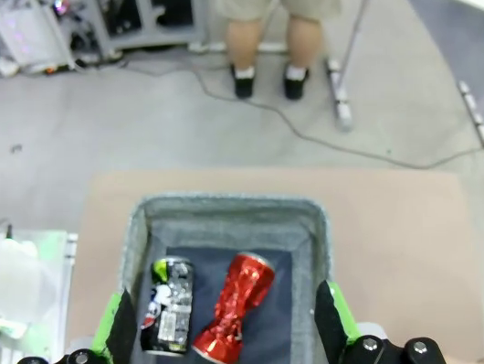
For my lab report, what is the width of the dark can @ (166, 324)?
Roughly 4.9 centimetres
